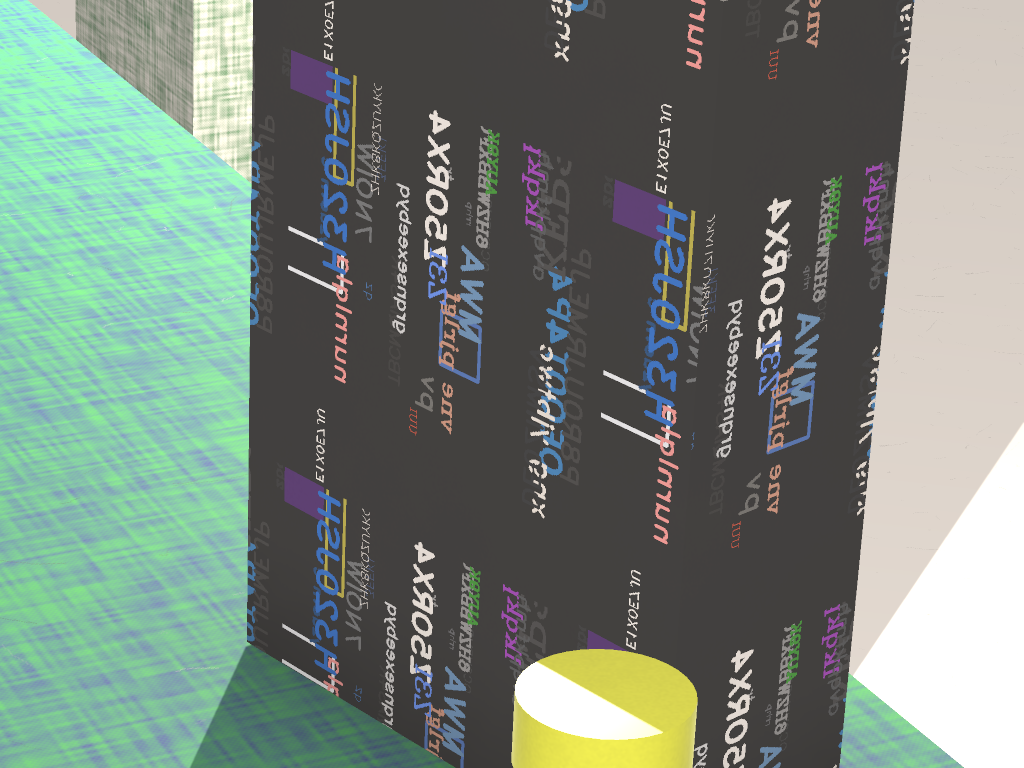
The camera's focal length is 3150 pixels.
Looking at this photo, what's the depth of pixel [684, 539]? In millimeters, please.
680 mm

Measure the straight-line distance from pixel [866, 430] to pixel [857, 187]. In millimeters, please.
62 mm

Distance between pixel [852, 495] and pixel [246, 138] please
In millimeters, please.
1323 mm

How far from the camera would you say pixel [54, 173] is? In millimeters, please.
1126 mm

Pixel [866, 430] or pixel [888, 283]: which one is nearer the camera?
Pixel [866, 430]

